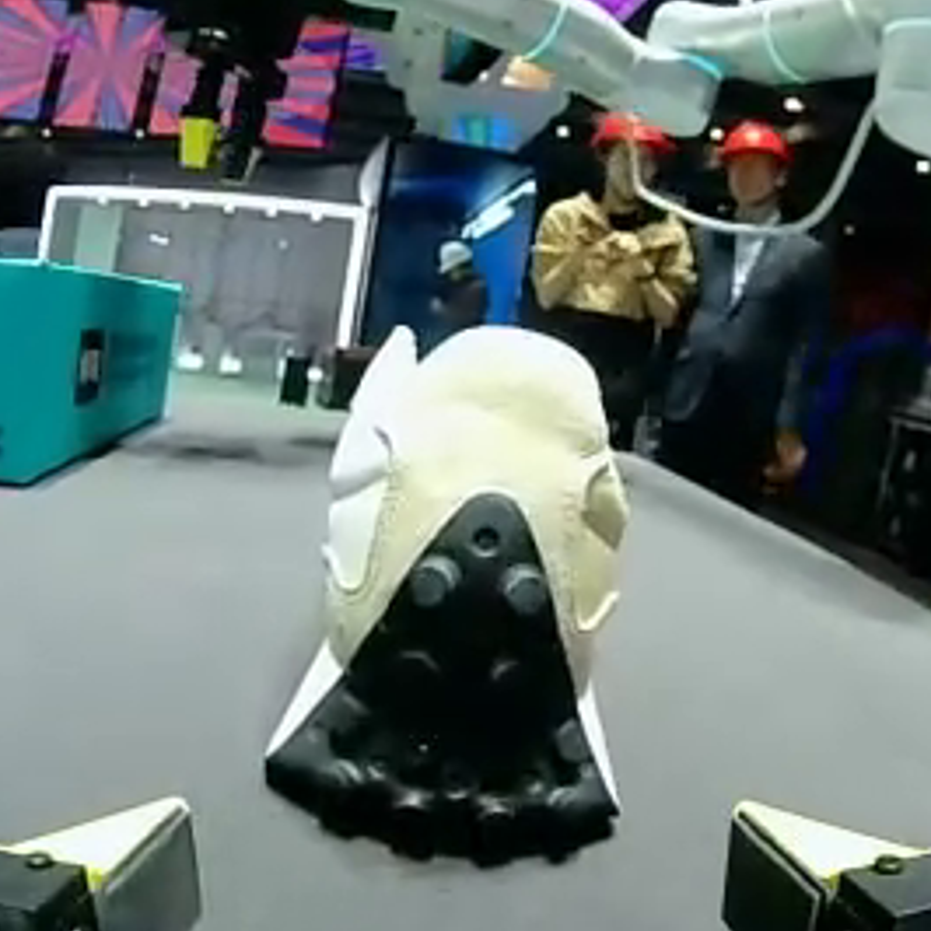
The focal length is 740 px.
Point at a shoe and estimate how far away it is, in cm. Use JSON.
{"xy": [439, 729], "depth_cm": 16.0}
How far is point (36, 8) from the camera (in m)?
3.72
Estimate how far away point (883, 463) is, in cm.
463.0
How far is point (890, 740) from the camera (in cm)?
26.5
